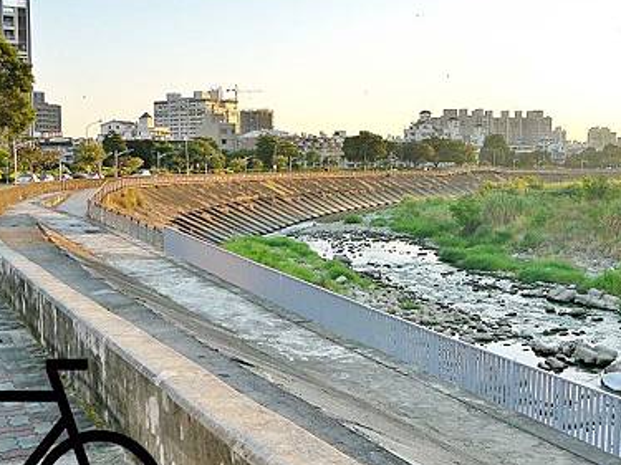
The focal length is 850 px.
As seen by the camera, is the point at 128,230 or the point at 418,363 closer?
the point at 418,363

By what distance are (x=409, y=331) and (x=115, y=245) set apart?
17.2 m

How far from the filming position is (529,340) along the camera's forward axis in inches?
947

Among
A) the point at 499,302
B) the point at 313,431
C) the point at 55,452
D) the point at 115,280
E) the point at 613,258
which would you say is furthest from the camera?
the point at 613,258

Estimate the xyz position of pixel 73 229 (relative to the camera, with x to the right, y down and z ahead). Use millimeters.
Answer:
(-9054, -129, 32771)

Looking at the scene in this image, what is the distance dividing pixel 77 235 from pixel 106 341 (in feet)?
82.8

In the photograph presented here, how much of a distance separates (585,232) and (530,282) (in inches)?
534

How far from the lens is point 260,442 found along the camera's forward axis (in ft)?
13.3

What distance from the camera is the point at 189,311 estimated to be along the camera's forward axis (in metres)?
18.7

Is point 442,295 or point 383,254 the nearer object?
point 442,295

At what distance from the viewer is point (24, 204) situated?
43.4 metres

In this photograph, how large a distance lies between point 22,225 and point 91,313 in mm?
22401

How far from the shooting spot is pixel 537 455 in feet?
34.4

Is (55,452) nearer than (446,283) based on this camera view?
Yes

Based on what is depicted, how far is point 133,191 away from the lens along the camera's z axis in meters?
60.9

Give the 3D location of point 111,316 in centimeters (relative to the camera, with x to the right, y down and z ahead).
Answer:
(-174, 74, 753)

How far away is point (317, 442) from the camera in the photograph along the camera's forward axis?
419 cm

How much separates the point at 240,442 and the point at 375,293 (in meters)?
28.8

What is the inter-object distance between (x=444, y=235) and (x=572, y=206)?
8975mm

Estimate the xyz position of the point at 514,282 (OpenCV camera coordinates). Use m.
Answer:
(8.58, 2.09, 35.77)

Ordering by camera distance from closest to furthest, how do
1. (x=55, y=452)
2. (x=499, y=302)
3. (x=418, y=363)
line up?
(x=55, y=452) → (x=418, y=363) → (x=499, y=302)

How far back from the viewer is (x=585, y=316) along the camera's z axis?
27799mm

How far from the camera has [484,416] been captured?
11.7 metres
